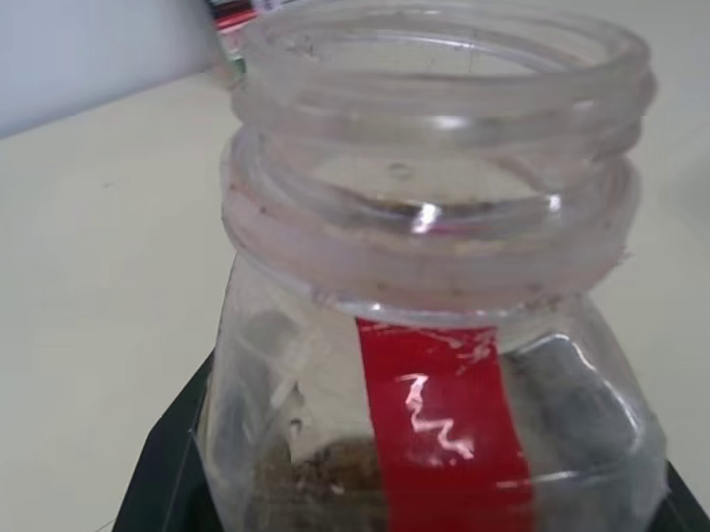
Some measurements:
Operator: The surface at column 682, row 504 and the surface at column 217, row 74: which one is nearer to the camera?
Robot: surface at column 682, row 504
